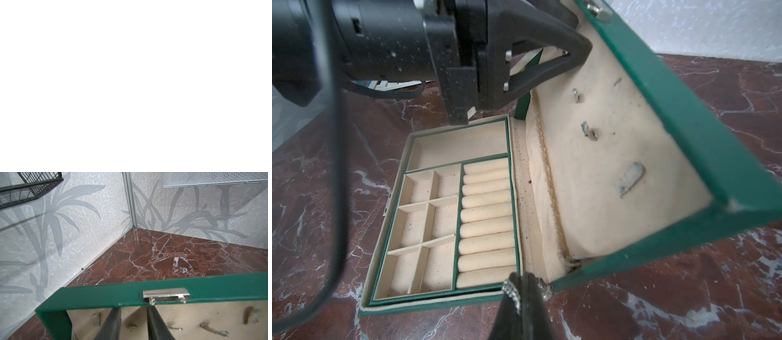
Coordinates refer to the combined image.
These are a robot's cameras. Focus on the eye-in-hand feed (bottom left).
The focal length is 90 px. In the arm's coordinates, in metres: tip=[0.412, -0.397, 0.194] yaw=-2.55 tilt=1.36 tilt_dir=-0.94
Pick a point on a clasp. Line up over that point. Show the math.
Clasp: at (166, 295)
Spot straight below the gripper: (133, 308)
Gap right in the image ≈ 0.029 m
Gap up in the image ≈ -0.006 m (as if seen from straight overhead; perspective puts the point's pixel above the landing spot)
Image right, in the arm's axes = (cos(yaw), sin(yaw)) = (cos(-2.55), sin(-2.55)) = (-0.830, -0.558)
Image up, in the arm's axes = (-sin(yaw), cos(yaw)) = (0.558, -0.830)
Move = gap right × image right + gap up × image up = 0.029 × (-0.830, -0.558) + (-0.006) × (0.558, -0.830) = (-0.027, -0.011) m
New position = tip + move = (0.412, -0.397) + (-0.027, -0.011) = (0.385, -0.408) m
Length of the move = √((-0.027)² + (-0.011)²) = 0.029 m
Lined up before the move (within 0.02 m)? 0.029 ≥ 0.02, so no
